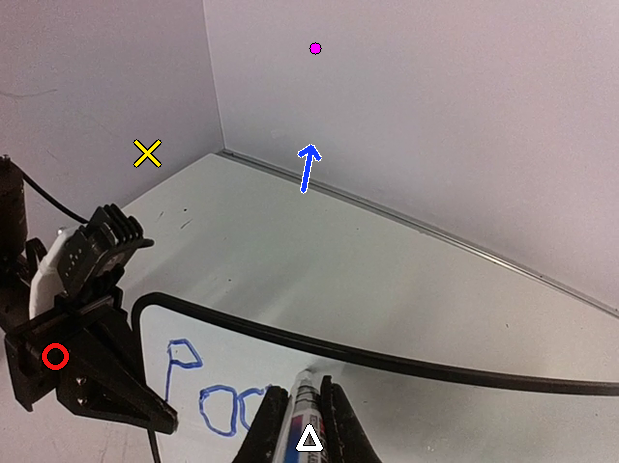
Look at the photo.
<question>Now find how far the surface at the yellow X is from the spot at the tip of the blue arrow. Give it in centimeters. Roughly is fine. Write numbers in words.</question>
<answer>Thirty-two centimetres</answer>
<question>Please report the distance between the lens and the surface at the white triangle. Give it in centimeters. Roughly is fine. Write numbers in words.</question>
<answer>Six centimetres</answer>
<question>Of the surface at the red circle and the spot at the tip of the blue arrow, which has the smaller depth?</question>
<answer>The surface at the red circle</answer>
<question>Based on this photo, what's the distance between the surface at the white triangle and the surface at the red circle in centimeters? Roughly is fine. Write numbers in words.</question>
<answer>Seventeen centimetres</answer>
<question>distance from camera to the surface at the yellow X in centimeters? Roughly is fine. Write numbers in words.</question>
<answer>Sixty centimetres</answer>
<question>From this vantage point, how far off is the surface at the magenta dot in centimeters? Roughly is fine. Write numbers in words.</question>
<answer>Forty-six centimetres</answer>
